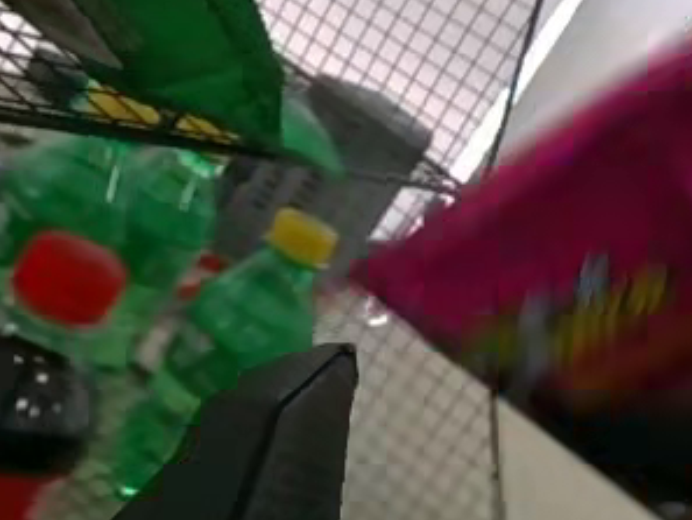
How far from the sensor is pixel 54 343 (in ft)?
0.946

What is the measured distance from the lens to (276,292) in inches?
16.38

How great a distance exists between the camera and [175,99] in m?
0.234

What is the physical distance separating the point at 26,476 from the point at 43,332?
0.044m

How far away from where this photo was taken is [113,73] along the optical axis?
0.225m

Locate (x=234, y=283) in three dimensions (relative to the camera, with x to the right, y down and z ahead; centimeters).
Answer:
(-4.9, 1.1, 41.7)

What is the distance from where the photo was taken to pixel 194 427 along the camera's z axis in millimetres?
84

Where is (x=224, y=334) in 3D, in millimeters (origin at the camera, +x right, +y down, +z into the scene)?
(-52, 33, 412)

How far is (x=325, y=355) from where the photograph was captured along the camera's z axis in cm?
9.7

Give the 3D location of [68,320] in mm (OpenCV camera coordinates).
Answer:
(-81, 18, 284)

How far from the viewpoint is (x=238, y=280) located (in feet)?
1.370

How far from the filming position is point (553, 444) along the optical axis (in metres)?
0.807

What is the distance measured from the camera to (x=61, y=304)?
0.923 ft
